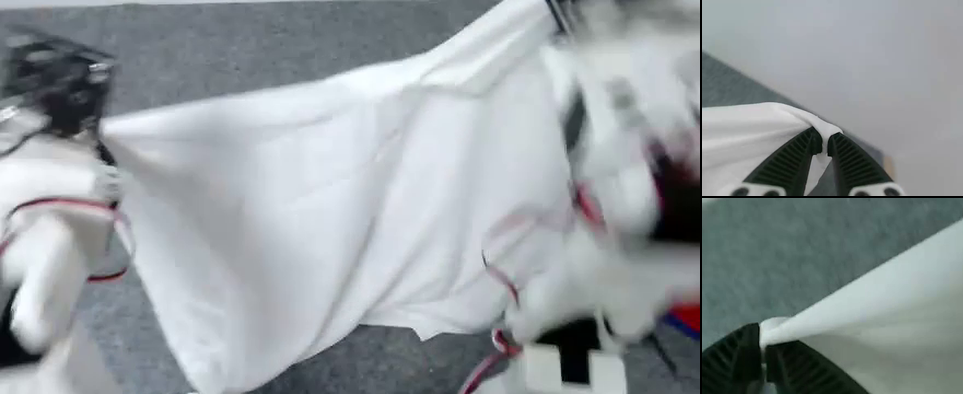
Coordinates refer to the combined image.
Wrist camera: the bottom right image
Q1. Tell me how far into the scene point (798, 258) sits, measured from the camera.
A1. 44.9 cm

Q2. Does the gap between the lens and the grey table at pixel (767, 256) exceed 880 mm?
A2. No

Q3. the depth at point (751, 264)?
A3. 46.7 cm

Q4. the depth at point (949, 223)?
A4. 41.4 cm

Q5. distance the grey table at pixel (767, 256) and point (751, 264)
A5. 2.5 cm

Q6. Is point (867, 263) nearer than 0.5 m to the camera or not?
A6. Yes

